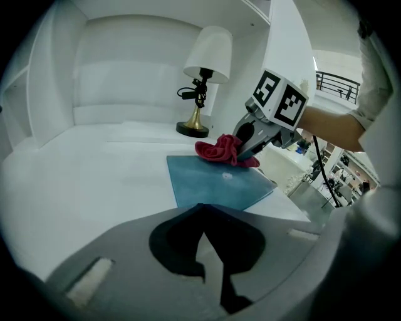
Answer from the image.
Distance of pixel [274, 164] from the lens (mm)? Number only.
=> 658
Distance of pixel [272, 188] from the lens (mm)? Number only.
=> 172
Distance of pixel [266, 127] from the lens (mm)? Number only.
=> 146
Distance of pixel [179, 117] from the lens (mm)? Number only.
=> 408
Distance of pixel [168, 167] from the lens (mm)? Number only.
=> 163
